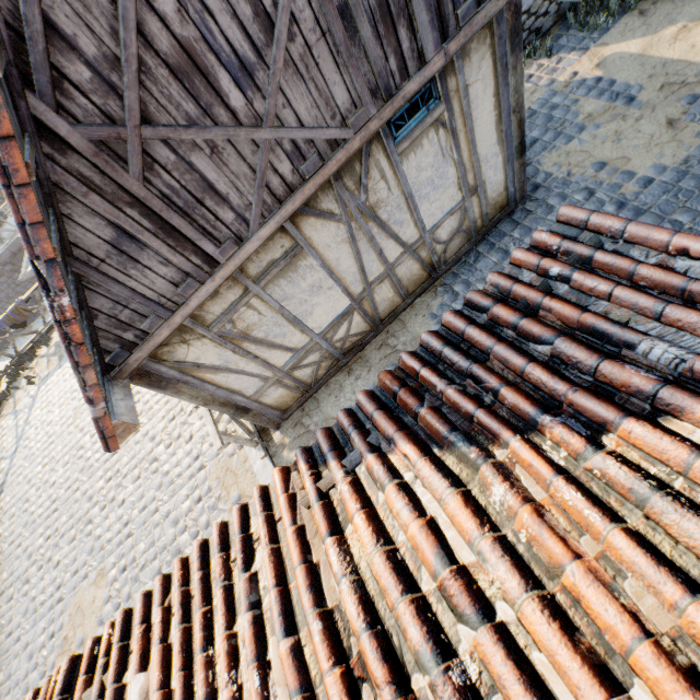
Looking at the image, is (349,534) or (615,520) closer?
(615,520)

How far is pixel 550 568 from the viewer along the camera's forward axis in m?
1.21

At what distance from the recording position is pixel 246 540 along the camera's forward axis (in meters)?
2.11

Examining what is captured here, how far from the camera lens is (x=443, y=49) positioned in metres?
3.21

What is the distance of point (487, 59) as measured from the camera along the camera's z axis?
3850mm

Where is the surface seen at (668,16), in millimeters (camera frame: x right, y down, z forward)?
(5426, -5668, 5957)

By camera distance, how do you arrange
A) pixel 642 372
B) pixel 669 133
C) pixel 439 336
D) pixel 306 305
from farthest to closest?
pixel 669 133, pixel 306 305, pixel 439 336, pixel 642 372

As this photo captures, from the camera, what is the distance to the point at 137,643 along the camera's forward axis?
2.12 meters

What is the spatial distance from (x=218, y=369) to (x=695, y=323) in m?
4.49

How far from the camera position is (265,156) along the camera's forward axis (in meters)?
2.99

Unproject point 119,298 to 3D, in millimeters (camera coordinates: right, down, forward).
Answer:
(-2054, -464, 3123)

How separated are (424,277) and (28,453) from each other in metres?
11.4

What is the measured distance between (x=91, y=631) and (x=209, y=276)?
23.9ft

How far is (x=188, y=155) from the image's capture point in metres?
2.72

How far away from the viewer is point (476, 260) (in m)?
5.78

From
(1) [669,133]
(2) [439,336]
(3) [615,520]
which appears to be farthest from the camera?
(1) [669,133]

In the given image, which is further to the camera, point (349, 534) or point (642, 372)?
point (349, 534)

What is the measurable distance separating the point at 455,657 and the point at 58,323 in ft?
9.52

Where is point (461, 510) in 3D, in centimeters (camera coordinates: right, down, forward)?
(46, 66, 145)

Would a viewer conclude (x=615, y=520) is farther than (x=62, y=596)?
No

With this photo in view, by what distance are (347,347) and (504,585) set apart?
4.75 meters

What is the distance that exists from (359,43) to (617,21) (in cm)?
694

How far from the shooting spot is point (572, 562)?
45.0 inches
